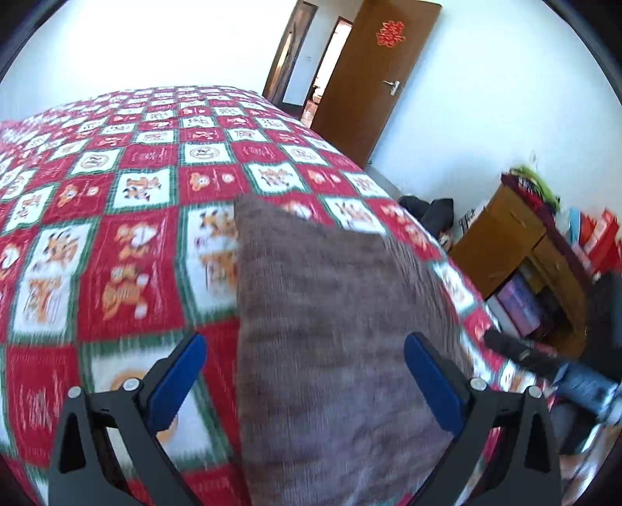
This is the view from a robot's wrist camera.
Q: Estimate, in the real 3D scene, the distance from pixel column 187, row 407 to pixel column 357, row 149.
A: 7.7 ft
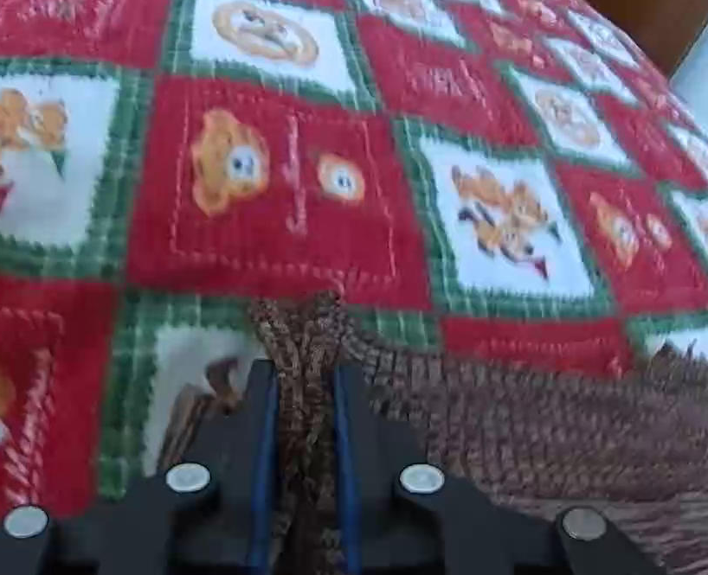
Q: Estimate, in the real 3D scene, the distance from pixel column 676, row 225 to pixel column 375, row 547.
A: 1.0 ft
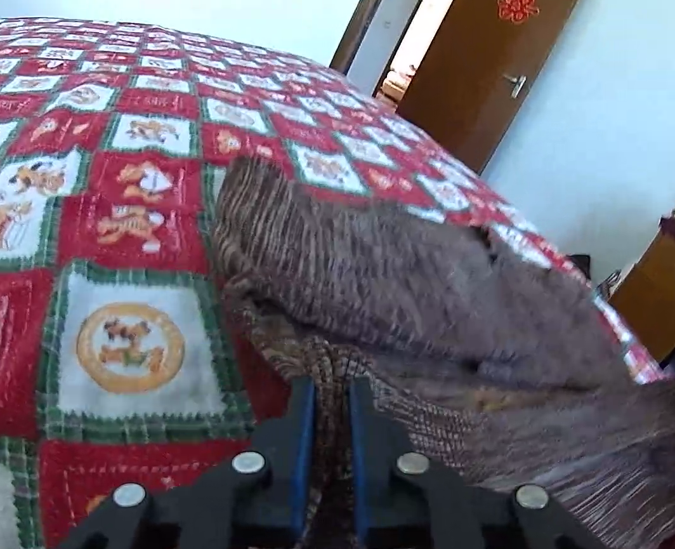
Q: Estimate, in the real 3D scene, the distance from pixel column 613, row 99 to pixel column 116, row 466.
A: 7.5 ft
